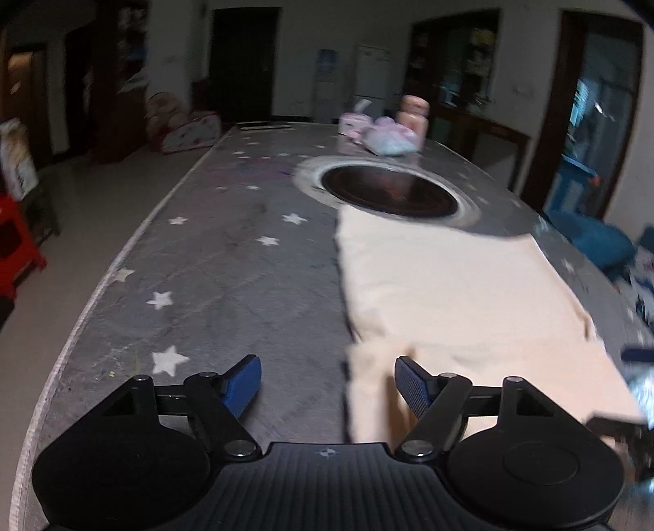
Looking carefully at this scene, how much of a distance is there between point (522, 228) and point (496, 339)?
12.58 inches

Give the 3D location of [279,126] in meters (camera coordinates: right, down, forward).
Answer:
(-0.151, -0.491, 0.828)

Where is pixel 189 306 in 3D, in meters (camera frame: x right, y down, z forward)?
(-0.110, 0.015, 0.221)

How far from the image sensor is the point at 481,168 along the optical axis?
2657 millimetres

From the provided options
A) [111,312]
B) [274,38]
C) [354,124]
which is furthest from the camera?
[274,38]

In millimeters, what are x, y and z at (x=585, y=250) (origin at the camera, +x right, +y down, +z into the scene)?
(1092, -156, 939)

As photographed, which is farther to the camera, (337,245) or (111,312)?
(337,245)

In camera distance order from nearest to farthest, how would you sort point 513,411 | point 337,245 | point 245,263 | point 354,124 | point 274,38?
point 513,411
point 245,263
point 337,245
point 354,124
point 274,38

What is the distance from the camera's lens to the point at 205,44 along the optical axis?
3.17 m

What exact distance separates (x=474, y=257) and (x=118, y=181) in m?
2.93

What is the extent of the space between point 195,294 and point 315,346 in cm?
10.9

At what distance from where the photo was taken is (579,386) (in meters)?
0.17

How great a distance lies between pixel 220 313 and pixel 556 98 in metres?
2.71

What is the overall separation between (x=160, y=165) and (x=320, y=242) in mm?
2939

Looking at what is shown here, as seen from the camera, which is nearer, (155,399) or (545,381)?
(155,399)

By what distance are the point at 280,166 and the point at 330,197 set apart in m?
0.16

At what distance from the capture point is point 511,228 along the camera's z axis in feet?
1.39

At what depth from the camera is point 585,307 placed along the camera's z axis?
280 millimetres

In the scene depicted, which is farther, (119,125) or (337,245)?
(119,125)

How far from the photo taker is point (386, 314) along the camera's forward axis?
0.751 ft

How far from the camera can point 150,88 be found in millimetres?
2813

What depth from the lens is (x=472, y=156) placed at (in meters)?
2.78

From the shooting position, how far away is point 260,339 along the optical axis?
0.21 m
